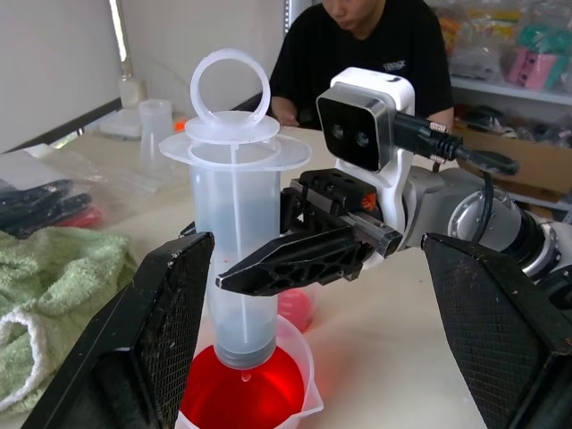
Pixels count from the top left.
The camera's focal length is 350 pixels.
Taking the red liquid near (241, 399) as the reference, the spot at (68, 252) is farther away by 121mm.
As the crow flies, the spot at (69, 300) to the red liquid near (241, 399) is 176mm.
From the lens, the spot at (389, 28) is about 953mm away.
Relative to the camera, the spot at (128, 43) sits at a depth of 1038mm.
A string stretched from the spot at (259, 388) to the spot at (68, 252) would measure 273mm.
